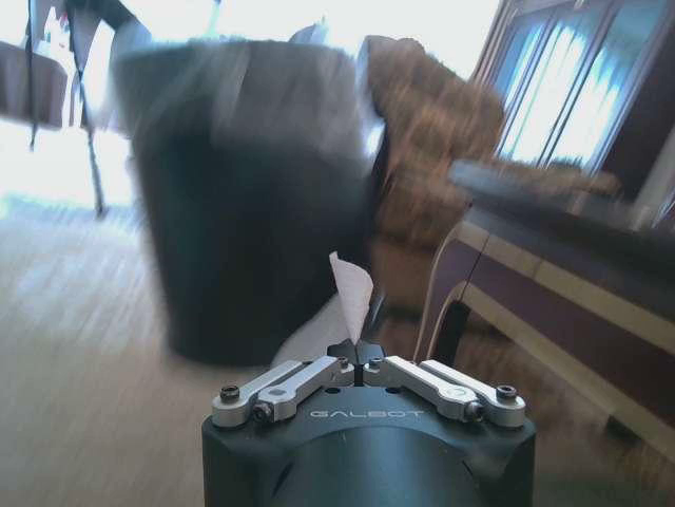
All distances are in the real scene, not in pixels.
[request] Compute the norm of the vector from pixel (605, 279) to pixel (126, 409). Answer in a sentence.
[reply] The vector from pixel (605, 279) to pixel (126, 409) has a length of 685mm.
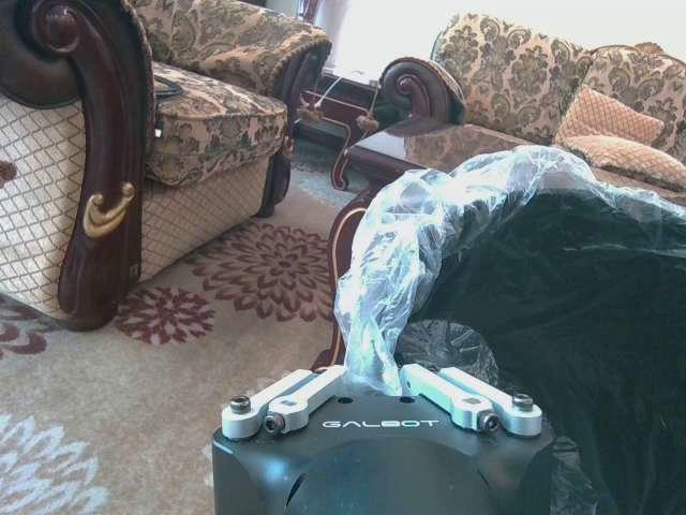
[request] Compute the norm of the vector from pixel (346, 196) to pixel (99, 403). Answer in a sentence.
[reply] The vector from pixel (346, 196) to pixel (99, 403) has a length of 1516mm.
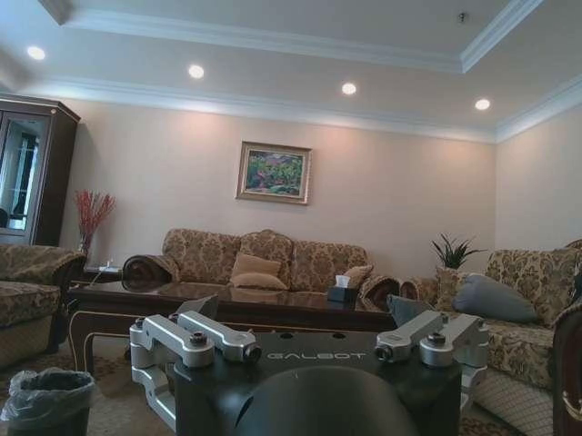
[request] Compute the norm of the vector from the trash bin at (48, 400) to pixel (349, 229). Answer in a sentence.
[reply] The vector from the trash bin at (48, 400) to pixel (349, 229) has a length of 3269mm.
